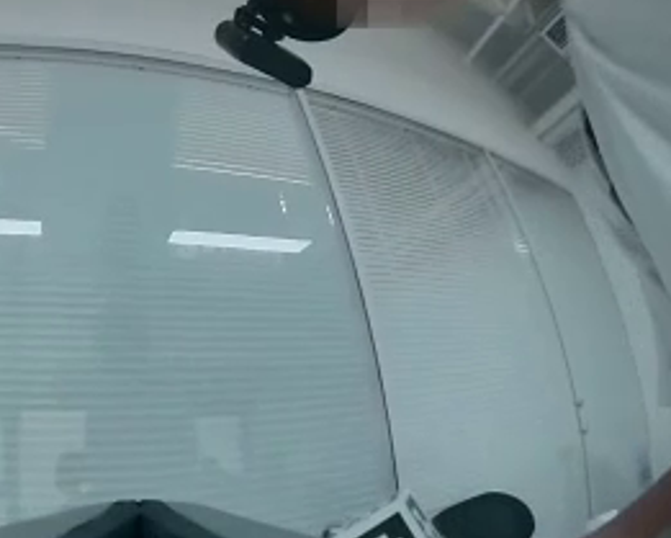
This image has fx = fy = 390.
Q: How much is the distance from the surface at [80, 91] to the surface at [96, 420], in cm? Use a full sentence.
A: The surface at [96, 420] lies at a distance from the surface at [80, 91] of about 89.2 cm.
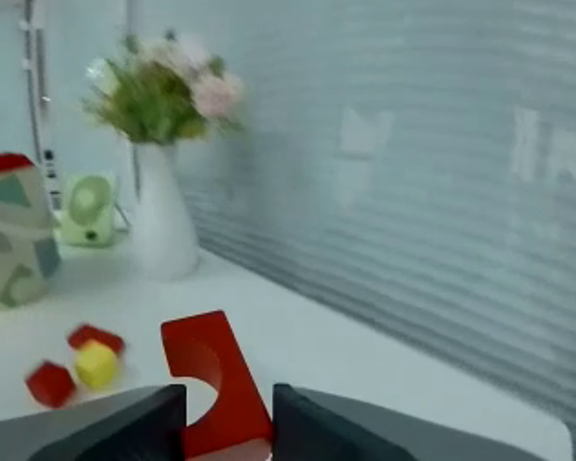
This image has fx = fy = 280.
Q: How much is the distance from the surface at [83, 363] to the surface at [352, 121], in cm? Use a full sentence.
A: The surface at [352, 121] lies at a distance from the surface at [83, 363] of about 42.3 cm.
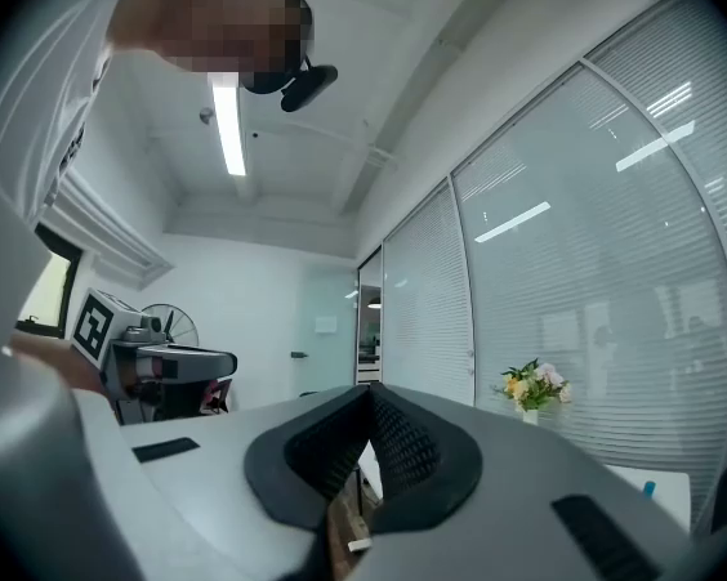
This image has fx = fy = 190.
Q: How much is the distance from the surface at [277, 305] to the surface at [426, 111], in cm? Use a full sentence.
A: The surface at [426, 111] lies at a distance from the surface at [277, 305] of about 296.4 cm.
